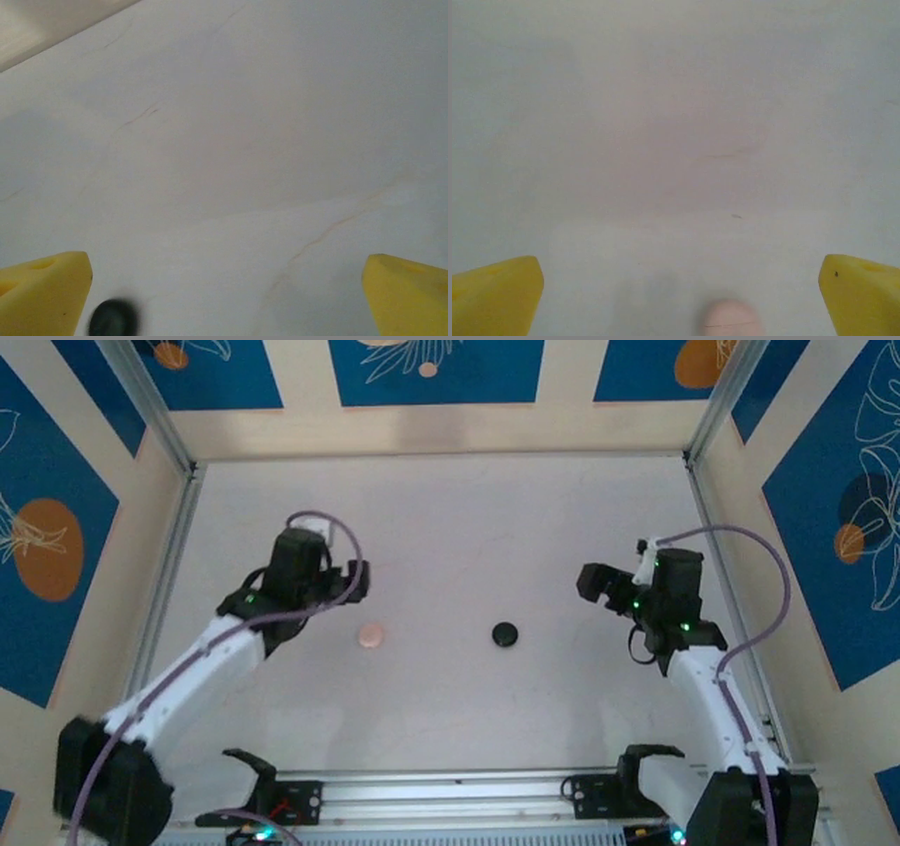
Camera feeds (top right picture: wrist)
Operator: Checking: how far is the pink charging case located at 730,319 from my camera right now?
Robot: ~221 mm
Operator: How far into the scene is pixel 844,270, counting from the camera?
Robot: ~87 mm
Operator: What's the distance from my viewpoint to pixel 548,139?
Robot: ~296 mm
Operator: what is distance of pixel 520,175 to the camera
Robot: ~279 mm
Operator: Please report the distance between the lens and pixel 590,102.
Robot: ~317 mm
Operator: Camera distance of pixel 507,19?
Robot: ~362 mm
Operator: Which sits further from the lens, pixel 859,78 or pixel 852,225?
Robot: pixel 859,78
